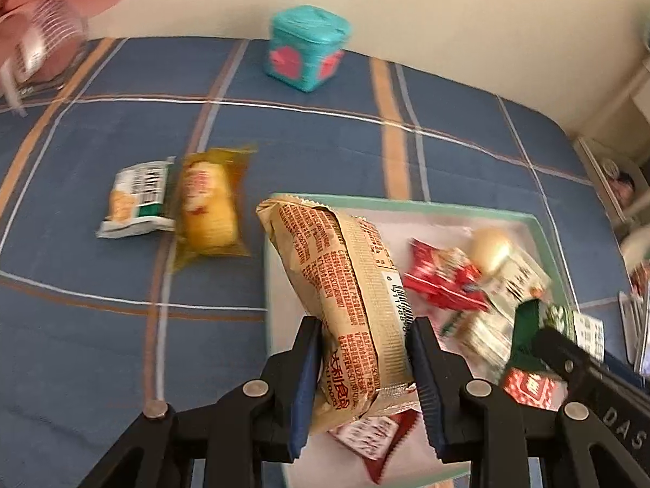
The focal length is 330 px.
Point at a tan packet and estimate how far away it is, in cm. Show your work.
Pixel: (341, 271)
Opposite edges: (319, 204), (372, 416)
Size in the image = sqrt((372 - 319)**2 + (416 - 204)**2) = 219 px
True size ~ 7.8 cm
Distance = focal length * true size / size in the image = 330 * 7.8 / 219 = 11.8 cm
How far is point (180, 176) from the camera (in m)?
0.26
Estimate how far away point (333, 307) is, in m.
0.10
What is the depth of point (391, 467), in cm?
20.5
